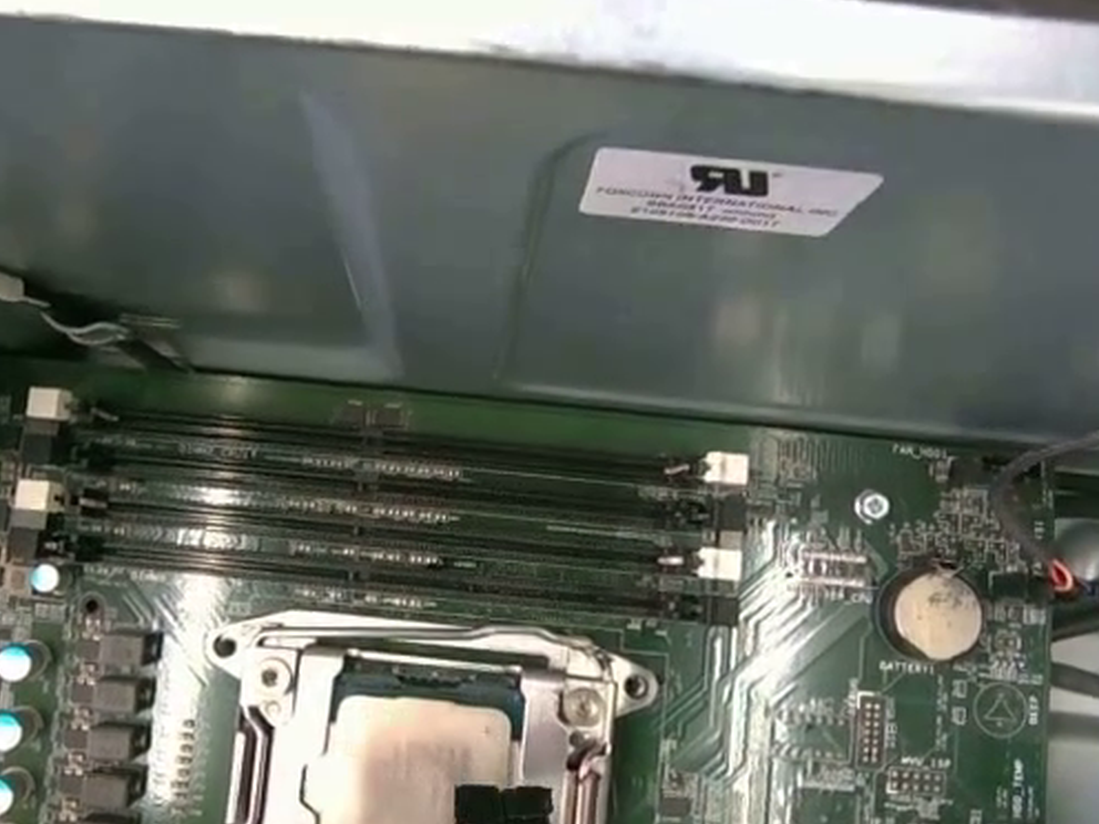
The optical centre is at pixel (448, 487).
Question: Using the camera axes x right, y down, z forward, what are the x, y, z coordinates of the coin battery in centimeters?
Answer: [10.8, 2.7, 19.7]

